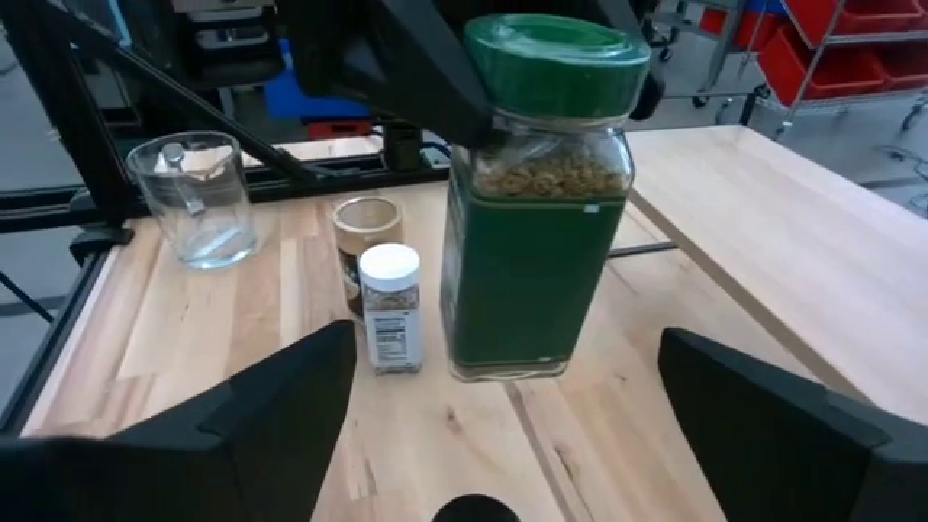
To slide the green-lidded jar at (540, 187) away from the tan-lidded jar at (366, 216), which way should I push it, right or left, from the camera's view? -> Right.
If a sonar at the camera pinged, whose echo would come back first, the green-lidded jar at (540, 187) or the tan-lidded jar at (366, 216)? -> The green-lidded jar.
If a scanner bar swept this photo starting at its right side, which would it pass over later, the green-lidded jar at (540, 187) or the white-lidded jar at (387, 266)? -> The white-lidded jar.
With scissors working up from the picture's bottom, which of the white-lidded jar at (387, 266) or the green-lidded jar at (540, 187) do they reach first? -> The white-lidded jar.
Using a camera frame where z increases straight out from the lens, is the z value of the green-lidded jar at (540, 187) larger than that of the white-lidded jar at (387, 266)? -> No.
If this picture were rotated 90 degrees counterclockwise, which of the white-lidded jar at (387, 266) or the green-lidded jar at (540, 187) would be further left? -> The green-lidded jar.
